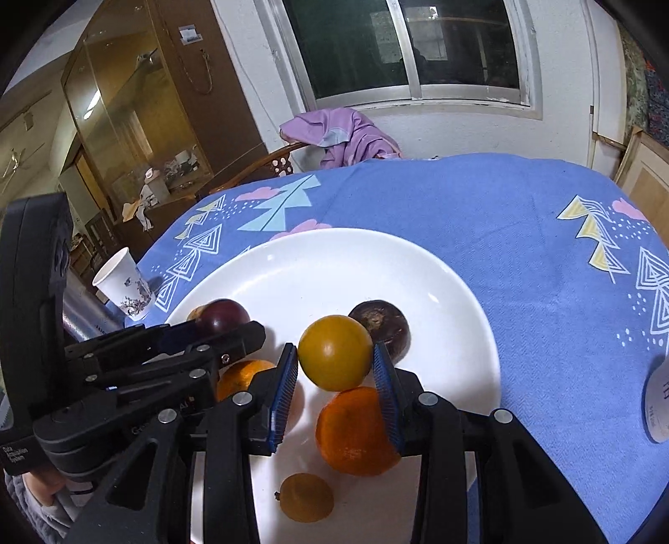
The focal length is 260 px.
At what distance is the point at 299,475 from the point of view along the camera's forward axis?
4.11 inches

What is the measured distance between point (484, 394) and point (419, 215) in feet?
0.670

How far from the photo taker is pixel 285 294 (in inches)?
8.76

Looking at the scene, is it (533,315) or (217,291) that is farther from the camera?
(217,291)

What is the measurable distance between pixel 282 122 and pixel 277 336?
1289 mm

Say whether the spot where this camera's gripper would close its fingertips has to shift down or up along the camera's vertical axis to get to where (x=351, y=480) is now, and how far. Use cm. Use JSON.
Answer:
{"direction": "down", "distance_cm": 7.0}

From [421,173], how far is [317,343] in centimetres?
30.7

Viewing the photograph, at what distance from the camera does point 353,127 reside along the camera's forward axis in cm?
78.5

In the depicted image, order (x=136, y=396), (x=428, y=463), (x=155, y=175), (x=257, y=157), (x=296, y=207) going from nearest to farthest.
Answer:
(x=428, y=463), (x=136, y=396), (x=296, y=207), (x=155, y=175), (x=257, y=157)

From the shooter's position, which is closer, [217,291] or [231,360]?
[231,360]

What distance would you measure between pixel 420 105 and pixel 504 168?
88.9 cm

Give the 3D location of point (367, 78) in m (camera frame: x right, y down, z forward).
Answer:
(0.153, -1.014, 0.954)

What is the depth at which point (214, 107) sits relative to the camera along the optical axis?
2.805 ft

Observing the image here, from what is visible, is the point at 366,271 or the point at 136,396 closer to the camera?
the point at 136,396

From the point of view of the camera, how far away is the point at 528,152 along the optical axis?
810 millimetres

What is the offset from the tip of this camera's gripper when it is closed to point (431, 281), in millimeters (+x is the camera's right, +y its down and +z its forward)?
(64, -39, 39)

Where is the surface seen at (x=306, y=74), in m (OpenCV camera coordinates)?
(-0.153, -1.078, 0.987)

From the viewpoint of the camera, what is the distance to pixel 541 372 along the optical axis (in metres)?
0.124

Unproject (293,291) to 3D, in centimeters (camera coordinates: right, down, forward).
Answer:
(-3.7, 0.6, 22.3)

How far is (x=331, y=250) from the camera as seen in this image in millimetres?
223

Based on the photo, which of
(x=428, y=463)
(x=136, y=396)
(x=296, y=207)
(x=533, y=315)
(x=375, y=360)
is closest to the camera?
(x=428, y=463)

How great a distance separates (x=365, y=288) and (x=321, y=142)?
2.837 ft

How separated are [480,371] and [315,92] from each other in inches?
57.02

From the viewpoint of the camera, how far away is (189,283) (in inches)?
11.81

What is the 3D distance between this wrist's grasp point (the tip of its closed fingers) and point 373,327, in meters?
0.034

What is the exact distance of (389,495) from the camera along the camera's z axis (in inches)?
3.88

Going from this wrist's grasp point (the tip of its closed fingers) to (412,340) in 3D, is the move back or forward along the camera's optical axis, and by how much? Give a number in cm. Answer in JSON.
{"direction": "forward", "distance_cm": 3.2}
